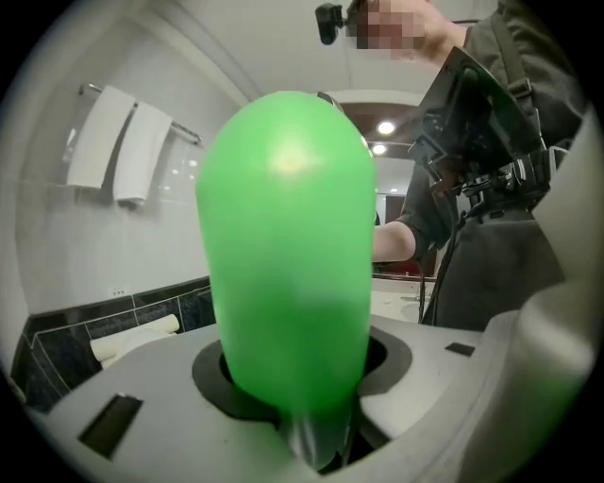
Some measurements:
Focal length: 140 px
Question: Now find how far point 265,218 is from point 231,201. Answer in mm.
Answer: 14 mm

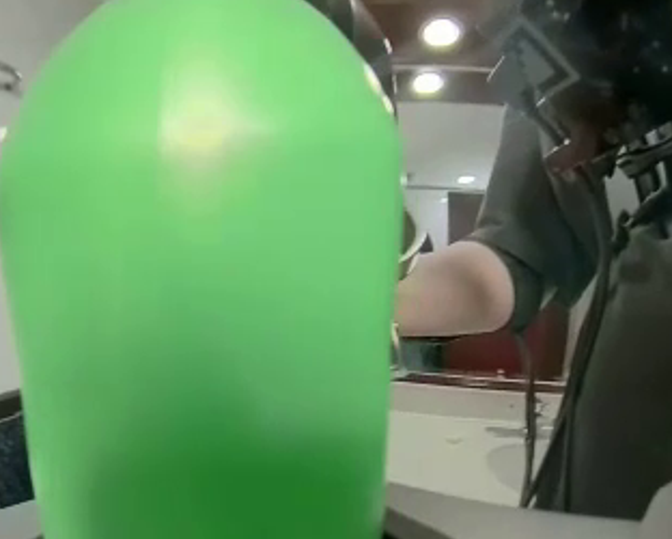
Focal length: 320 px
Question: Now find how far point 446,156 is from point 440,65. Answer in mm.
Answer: 1448 mm

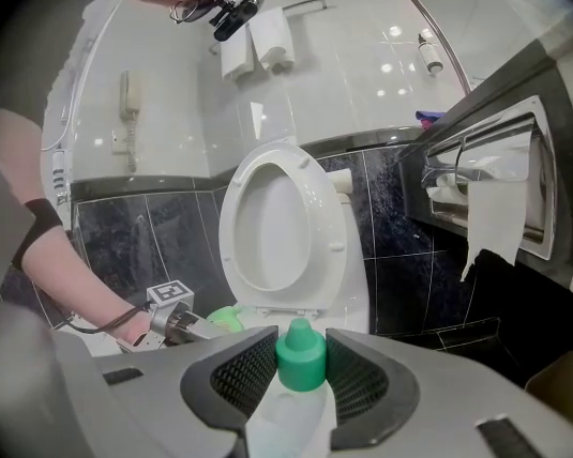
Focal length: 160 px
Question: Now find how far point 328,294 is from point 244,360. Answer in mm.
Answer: 291 mm

